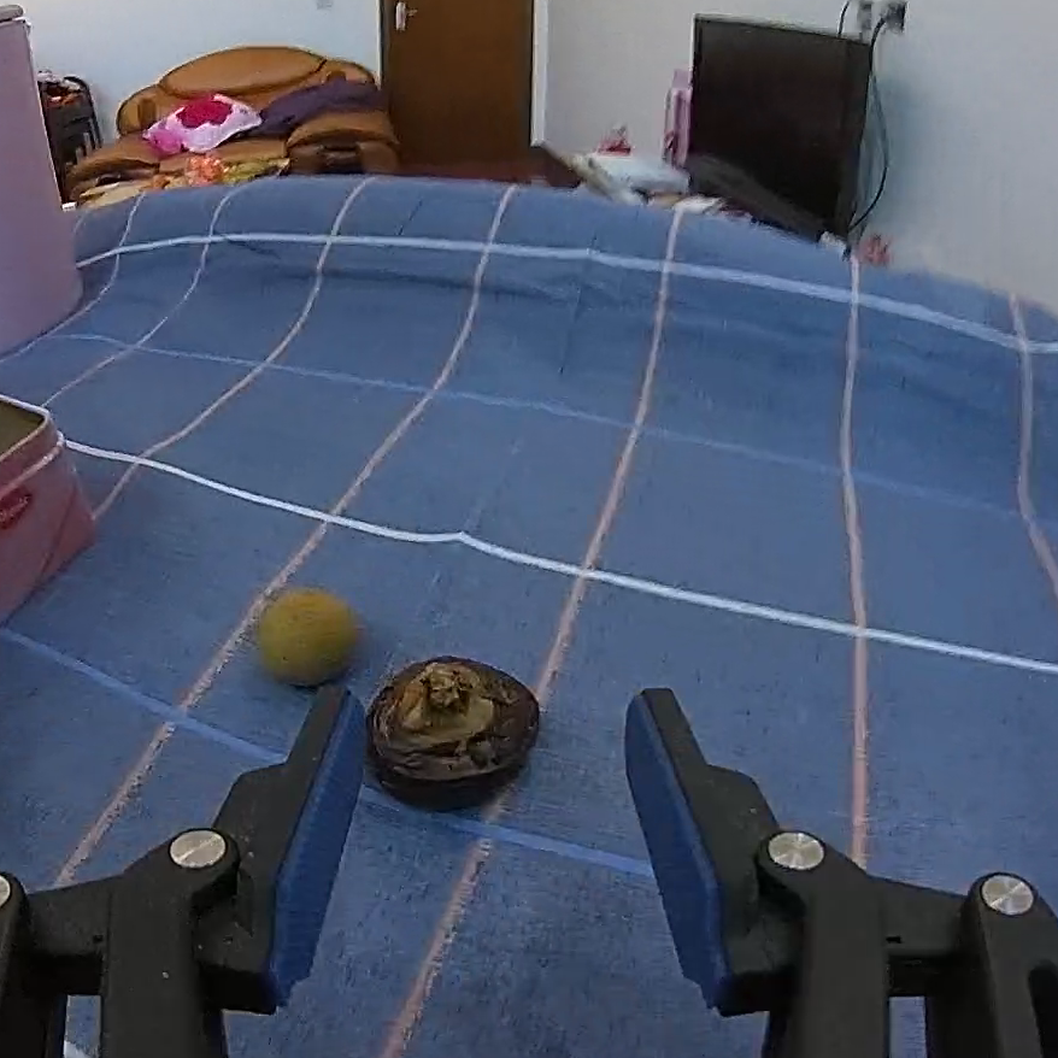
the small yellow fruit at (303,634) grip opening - 0.027m.
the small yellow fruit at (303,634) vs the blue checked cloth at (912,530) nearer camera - The small yellow fruit.
